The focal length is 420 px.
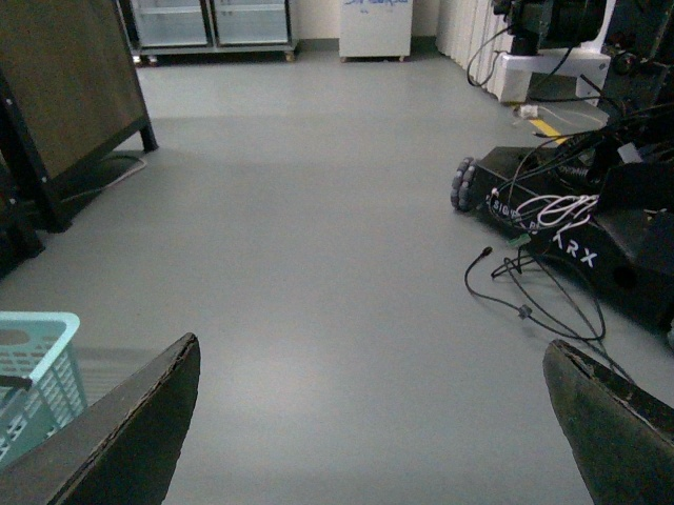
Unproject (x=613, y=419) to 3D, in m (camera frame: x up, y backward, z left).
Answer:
(-0.030, -0.078, -0.052)

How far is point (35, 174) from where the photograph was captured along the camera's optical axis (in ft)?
3.664

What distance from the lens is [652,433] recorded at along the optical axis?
0.070 m

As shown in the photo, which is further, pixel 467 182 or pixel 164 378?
pixel 467 182

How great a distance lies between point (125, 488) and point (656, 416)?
0.093m

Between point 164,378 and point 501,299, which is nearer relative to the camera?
point 164,378

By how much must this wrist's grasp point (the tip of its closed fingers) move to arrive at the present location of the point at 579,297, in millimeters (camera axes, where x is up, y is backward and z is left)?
(-62, -791, -511)

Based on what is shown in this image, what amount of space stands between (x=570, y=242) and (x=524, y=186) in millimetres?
185

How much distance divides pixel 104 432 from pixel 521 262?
106.0 centimetres

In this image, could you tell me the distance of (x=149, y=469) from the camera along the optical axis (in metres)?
0.078

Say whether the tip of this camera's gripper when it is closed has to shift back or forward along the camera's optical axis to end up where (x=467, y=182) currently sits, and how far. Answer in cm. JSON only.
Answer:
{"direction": "forward", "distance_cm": 106.9}

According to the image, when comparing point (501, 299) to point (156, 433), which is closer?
point (156, 433)

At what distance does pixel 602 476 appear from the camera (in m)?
0.081

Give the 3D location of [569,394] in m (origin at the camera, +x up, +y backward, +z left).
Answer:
(-0.029, -0.090, -0.050)

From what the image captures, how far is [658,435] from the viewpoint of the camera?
6.9 centimetres

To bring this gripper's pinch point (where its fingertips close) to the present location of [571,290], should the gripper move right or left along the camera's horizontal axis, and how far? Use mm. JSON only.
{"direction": "right", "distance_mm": 503}

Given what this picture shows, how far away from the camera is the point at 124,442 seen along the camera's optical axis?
0.070 metres

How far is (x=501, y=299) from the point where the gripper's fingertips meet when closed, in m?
0.877

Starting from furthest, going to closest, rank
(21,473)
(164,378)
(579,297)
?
(579,297), (164,378), (21,473)

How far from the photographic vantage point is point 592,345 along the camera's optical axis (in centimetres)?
77.9

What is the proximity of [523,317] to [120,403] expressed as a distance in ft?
2.908

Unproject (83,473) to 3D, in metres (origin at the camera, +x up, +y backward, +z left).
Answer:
(-0.032, -0.061, 0.037)

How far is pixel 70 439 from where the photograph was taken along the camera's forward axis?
0.066m

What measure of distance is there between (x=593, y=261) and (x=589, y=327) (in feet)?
0.466

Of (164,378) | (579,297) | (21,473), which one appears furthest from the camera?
(579,297)

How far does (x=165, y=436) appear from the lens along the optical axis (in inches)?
3.25
